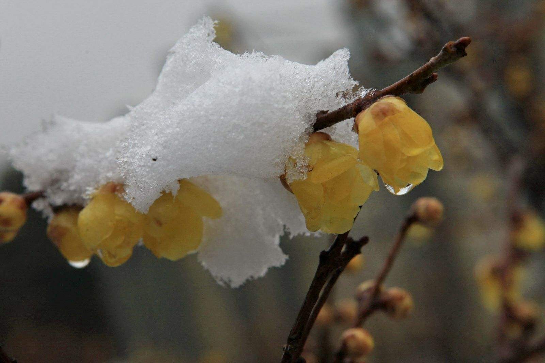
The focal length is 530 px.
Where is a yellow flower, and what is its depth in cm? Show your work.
Pixel: (332, 185)
Edges: (330, 233), (333, 141)
Size in pixels = sqrt((333 - 330)^2 + (233 - 141)^2) = 92 px
True size ≈ 1.8 cm
Distance = focal length * true size / size in pixels = 530 * 1.8 / 92 = 10.4 cm
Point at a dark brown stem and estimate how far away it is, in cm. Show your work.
Pixel: (398, 87)
Edges: (314, 129), (471, 41)
Size in pixels = sqrt((471 - 314)^2 + (129 - 41)^2) = 180 px
True size ≈ 3.4 cm
Distance = focal length * true size / size in pixels = 530 * 3.4 / 180 = 10.0 cm
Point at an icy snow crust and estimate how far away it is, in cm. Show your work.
Pixel: (204, 145)
Edges: (16, 167), (348, 124)
Size in pixels = sqrt((348 - 16)^2 + (167 - 124)^2) = 335 px
True size ≈ 7.2 cm
Distance = focal length * true size / size in pixels = 530 * 7.2 / 335 = 11.4 cm
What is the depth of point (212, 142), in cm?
10.5
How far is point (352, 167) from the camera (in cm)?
10.1
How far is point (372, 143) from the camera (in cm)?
9.5
